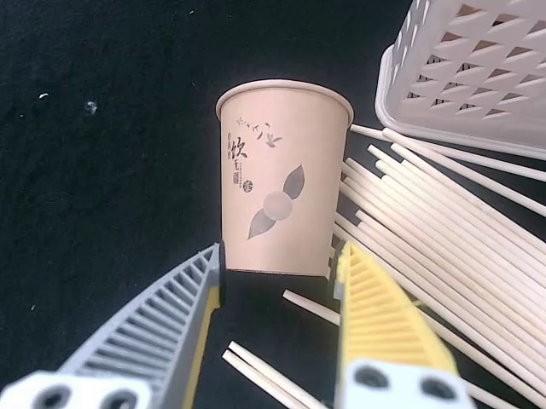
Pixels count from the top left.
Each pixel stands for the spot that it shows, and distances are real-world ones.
straight-line distance the point at (x=422, y=236) to the point at (x=299, y=396): 11 cm
far object the point at (x=422, y=236) vs the point at (x=184, y=313): The point at (x=422, y=236)
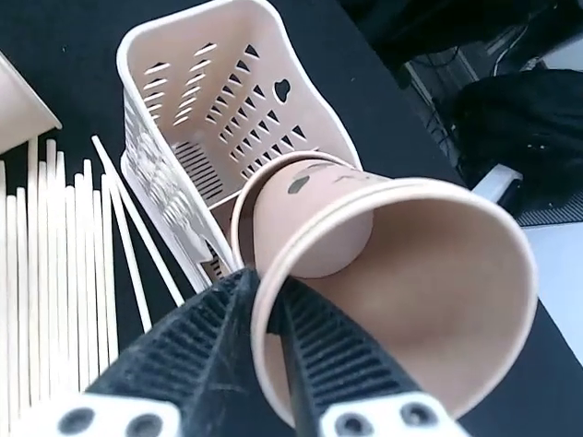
straight-line distance the point at (x=58, y=106) to the point at (x=311, y=405): 29 cm
far object the point at (x=58, y=106) vs the point at (x=340, y=84): The point at (x=340, y=84)
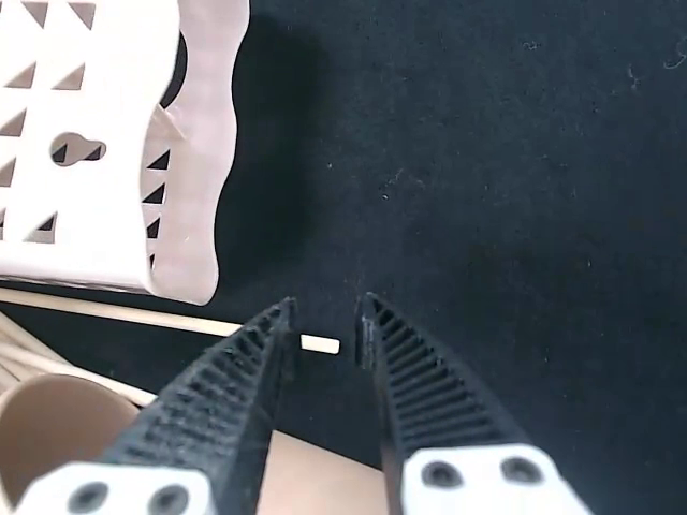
straight-line distance the point at (x=234, y=176) to the point at (x=655, y=417): 20 cm
far object the point at (x=306, y=380) vs the point at (x=385, y=334): The point at (x=306, y=380)
